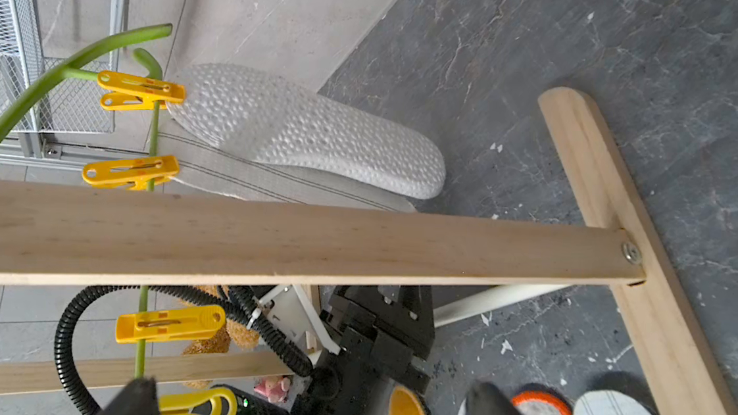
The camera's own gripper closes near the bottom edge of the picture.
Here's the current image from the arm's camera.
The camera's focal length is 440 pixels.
[request] What's the forward offset of the dotted grey insole at [310, 137] from the fingertips along the tool axis? A rough figure will do. Write numbers in words.
[reply] Twenty-two centimetres
